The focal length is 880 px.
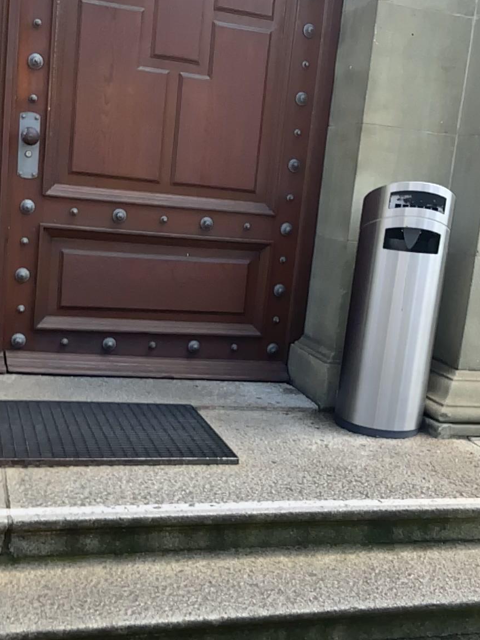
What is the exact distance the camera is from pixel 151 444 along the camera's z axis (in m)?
3.15

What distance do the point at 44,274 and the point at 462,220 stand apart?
6.13 ft

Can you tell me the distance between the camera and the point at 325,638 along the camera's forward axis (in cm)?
253

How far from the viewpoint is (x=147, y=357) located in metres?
4.16

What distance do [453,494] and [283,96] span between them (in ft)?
6.73

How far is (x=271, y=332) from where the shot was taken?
4403 millimetres

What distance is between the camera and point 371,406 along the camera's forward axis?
11.9 ft

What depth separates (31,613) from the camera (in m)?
2.29

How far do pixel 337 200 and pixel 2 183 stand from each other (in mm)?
1472

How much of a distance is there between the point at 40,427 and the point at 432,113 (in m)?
2.17

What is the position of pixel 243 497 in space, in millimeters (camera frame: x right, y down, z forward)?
(9, 562, 2785)

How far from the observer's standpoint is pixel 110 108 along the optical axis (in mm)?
3952

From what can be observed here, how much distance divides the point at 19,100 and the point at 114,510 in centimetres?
198

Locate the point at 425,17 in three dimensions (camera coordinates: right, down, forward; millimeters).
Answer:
(807, -1317, 3843)

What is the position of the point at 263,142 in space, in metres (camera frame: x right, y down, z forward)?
(0.11, -0.84, 4.19)

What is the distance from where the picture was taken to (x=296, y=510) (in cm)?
278

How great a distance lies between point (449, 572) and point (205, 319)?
1905mm

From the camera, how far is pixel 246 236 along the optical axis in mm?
4248
